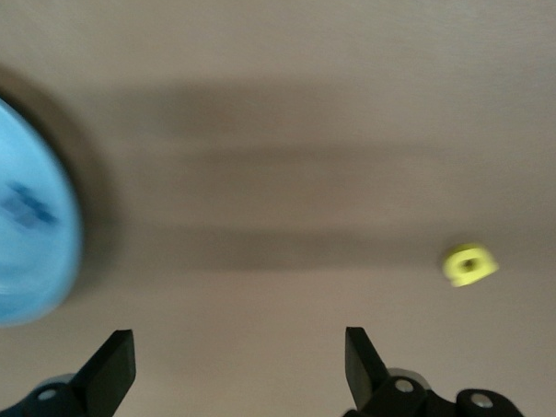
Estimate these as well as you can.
Measured along the approach axis, the fingertips are short of the blue plate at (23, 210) by 94 mm.
Compared with the jaws, the blue plate is off to the left.
